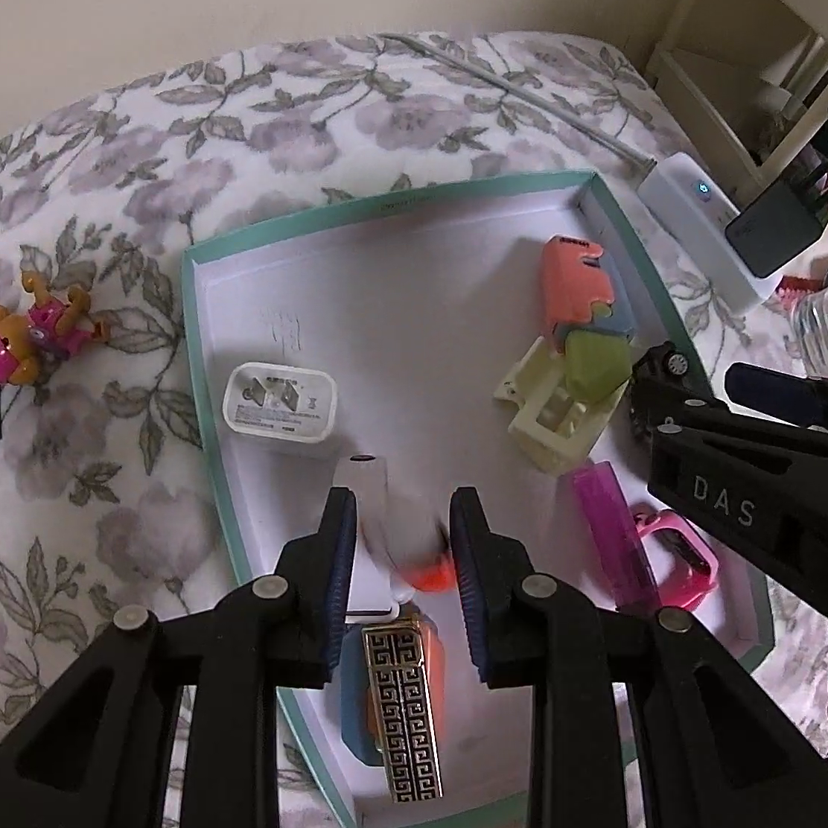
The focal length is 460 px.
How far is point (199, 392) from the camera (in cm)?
18.0
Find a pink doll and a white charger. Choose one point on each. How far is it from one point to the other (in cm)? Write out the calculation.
Pink doll: pixel (29, 339), depth ≈ 18.7 cm
White charger: pixel (282, 402), depth ≈ 16.4 cm
Gap across the image ≈ 16.0 cm
Depth gap = 18.7 - 16.4 = 2.3 cm
Distance = sqrt(gap across the image^2 + depth gap^2) = sqrt(16.0^2 + 2.3^2) = 16.2 cm
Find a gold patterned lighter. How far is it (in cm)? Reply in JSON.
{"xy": [405, 711], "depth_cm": 13.3}
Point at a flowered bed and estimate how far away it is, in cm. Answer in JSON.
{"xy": [29, 543], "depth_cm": 17.5}
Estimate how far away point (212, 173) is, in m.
0.247
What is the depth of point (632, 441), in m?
0.212
